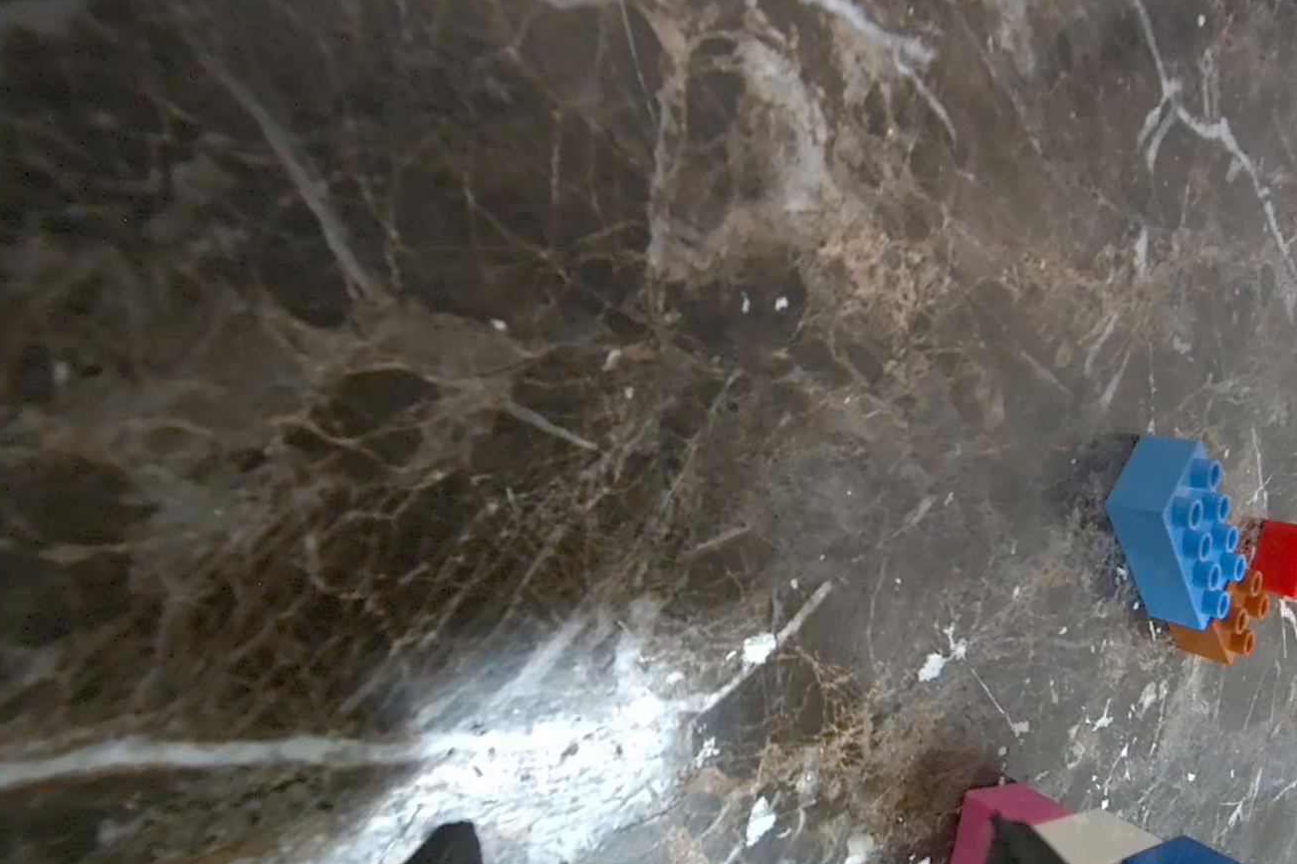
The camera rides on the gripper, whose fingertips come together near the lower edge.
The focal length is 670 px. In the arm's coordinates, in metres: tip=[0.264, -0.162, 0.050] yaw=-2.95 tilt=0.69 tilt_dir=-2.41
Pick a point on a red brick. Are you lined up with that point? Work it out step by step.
Red brick: pixel (1292, 557)
Going straight down, the gripper lands at: (605, 738)
Error right in the image ~ 0.335 m
Error up in the image ~ -0.011 m, after correcting for the viewing angle (in raw pixels, the point is above the landing spot)
Image right, in the arm's axes = (cos(yaw), sin(yaw)) = (cos(-2.95), sin(-2.95)) = (-0.982, -0.190)
Image up, in the arm's axes = (-sin(yaw), cos(yaw)) = (0.190, -0.982)
Move = error right * image right + error up * image up = 0.335 * (-0.982, -0.190) + (-0.011) * (0.190, -0.982) = (-0.331, -0.053) m
Target = tip + move = (0.264, -0.162) + (-0.331, -0.053) = (-0.067, -0.215) m
Length of the move = sqrt((-0.331)**2 + (-0.053)**2) = 0.335 m
Lined up (within 0.02 m)? 0.335 >= 0.02, so no
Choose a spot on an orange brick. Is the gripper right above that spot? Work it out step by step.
Orange brick: pixel (1223, 630)
Going straight down, the gripper lands at: (605, 738)
Error right in the image ~ 0.249 m
Error up in the image ~ -0.025 m, after correcting for the viewing angle (in raw pixels, the point is above the landing spot)
Image right, in the arm's axes = (cos(yaw), sin(yaw)) = (cos(-2.95), sin(-2.95)) = (-0.982, -0.190)
Image up, in the arm's axes = (-sin(yaw), cos(yaw)) = (0.190, -0.982)
Move = error right * image right + error up * image up = 0.249 * (-0.982, -0.190) + (-0.025) * (0.190, -0.982) = (-0.249, -0.023) m
Target = tip + move = (0.264, -0.162) + (-0.249, -0.023) = (0.015, -0.185) m
Length of the move = sqrt((-0.249)**2 + (-0.023)**2) = 0.250 m
Lined up (within 0.02 m)? 0.250 >= 0.02, so no
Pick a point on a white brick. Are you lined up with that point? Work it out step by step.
White brick: pixel (1096, 830)
Going straight down, the gripper lands at: (605, 738)
Error right in the image ~ 0.139 m
Error up in the image ~ -0.056 m
Image right, in the arm's axes = (cos(yaw), sin(yaw)) = (cos(-2.95), sin(-2.95)) = (-0.982, -0.190)
Image up, in the arm's axes = (-sin(yaw), cos(yaw)) = (0.190, -0.982)
Move = error right * image right + error up * image up = 0.139 * (-0.982, -0.190) + (-0.056) * (0.190, -0.982) = (-0.147, 0.029) m
Target = tip + move = (0.264, -0.162) + (-0.147, 0.029) = (0.117, -0.133) m
Length of the move = sqrt((-0.147)**2 + 0.029**2) = 0.150 m
Lined up (within 0.02 m)? 0.150 >= 0.02, so no
